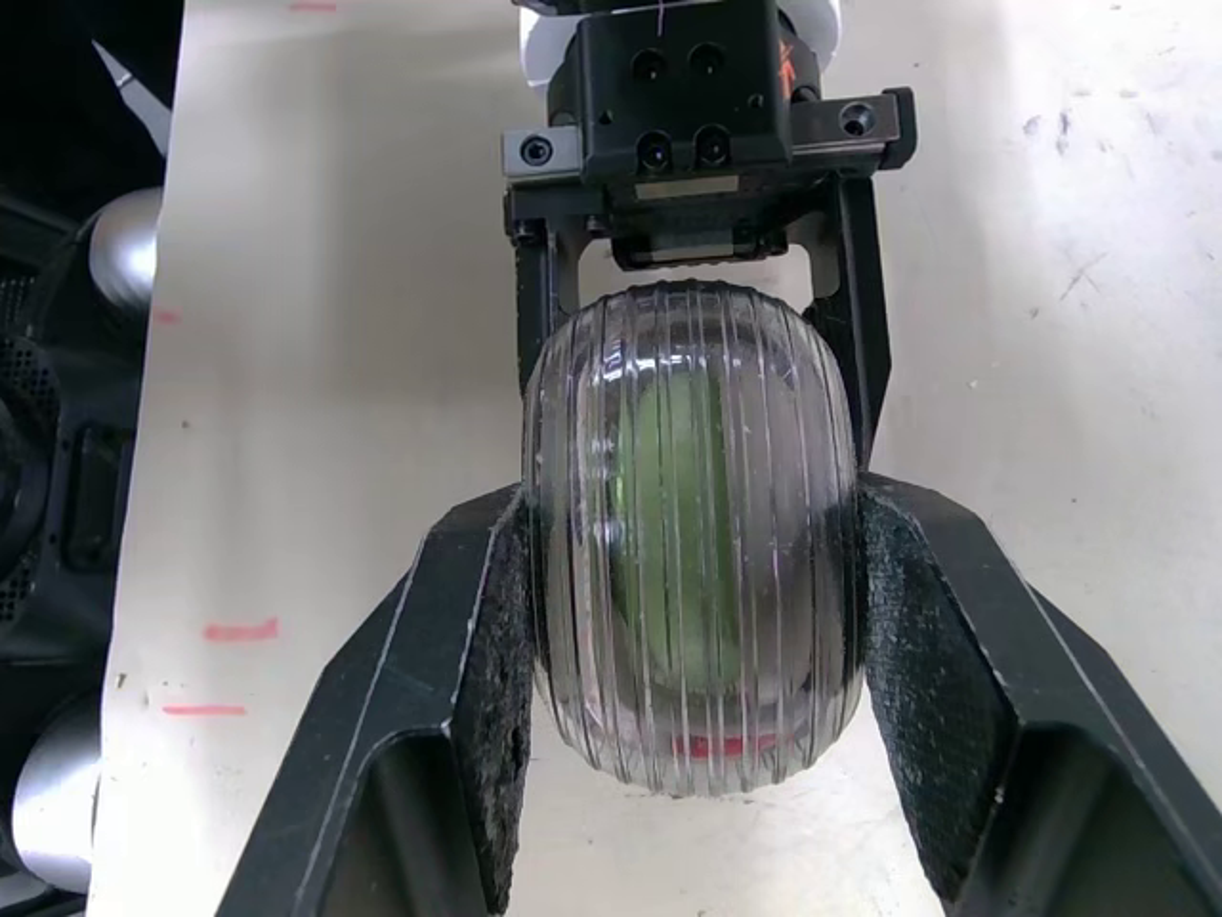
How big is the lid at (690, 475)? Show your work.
True span: about 6.3 cm
Edges: (677, 284), (712, 794)
Span in the image = sqrt((712 - 677)^2 + (794 - 284)^2) = 511 px
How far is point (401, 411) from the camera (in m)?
0.202
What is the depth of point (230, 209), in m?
0.222
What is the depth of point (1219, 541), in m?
0.175
